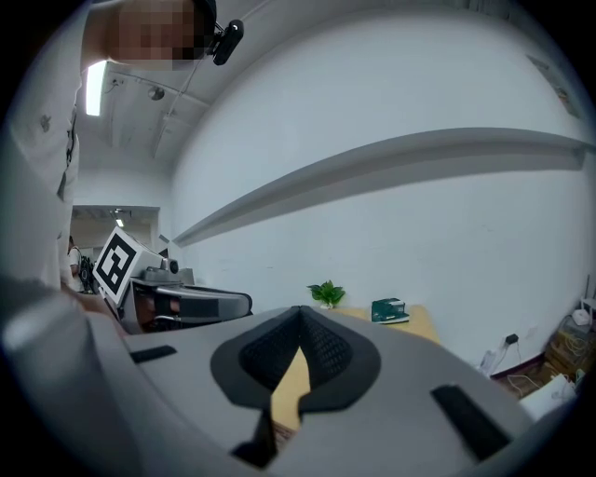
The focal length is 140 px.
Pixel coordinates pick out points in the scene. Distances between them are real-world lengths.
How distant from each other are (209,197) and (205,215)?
0.621 feet

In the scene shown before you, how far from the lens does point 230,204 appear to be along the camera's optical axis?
1.01 meters

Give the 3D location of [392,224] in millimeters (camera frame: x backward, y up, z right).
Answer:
(-600, 63, 443)

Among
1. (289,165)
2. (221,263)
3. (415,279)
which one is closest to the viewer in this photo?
(415,279)

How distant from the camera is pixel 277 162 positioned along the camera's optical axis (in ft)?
2.42

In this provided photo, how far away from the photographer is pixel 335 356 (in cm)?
6.2

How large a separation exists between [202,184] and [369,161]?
5.143 ft

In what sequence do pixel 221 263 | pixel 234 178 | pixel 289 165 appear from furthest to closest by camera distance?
pixel 221 263
pixel 234 178
pixel 289 165

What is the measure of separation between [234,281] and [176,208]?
1849 mm

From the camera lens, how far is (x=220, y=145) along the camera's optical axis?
111.3 centimetres

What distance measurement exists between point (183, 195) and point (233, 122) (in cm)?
134.8

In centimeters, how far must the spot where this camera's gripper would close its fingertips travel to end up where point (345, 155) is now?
67.6

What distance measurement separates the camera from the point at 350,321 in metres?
0.08

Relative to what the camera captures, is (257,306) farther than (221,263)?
No

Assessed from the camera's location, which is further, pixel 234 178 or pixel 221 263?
pixel 221 263

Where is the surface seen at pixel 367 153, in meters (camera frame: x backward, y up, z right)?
(-0.562, 0.393, 0.315)

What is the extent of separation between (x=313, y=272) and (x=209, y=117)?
2262 mm

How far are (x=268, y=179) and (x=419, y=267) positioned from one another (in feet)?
3.02

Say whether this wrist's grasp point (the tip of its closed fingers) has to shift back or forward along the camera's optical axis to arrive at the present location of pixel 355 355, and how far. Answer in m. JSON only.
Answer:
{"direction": "back", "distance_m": 0.058}

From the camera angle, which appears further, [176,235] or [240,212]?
[176,235]

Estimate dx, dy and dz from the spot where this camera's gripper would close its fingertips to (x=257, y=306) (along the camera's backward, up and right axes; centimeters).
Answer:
(-101.7, -55.4, -36.2)

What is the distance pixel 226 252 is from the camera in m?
1.33

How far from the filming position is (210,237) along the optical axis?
4.948ft

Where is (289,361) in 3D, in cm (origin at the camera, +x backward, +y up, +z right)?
(-8.6, -9.3, -0.8)

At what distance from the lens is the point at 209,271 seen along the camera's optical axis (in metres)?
1.59

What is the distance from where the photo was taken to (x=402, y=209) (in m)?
0.57

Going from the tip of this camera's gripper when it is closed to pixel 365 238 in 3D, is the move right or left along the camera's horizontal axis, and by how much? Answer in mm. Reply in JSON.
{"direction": "right", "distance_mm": 338}
